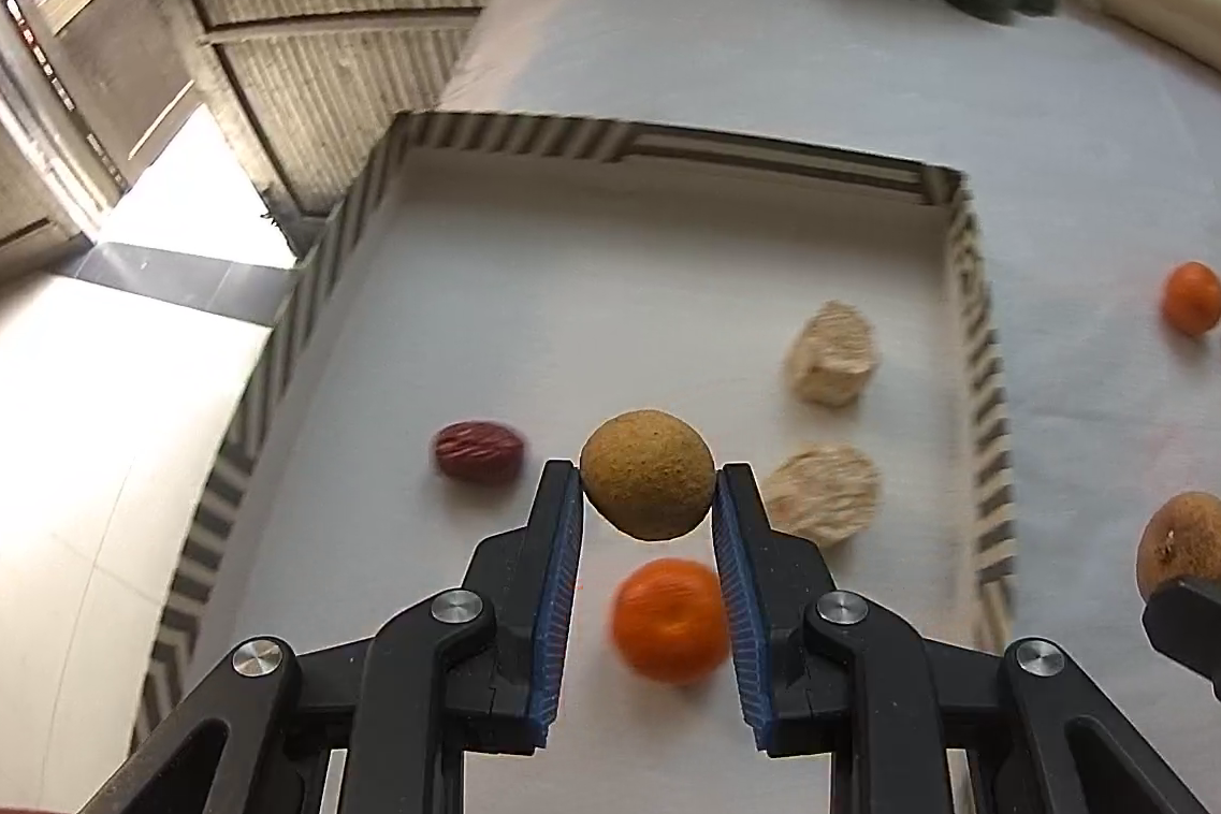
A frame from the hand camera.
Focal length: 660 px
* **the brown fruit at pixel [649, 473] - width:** 1.0 inches.
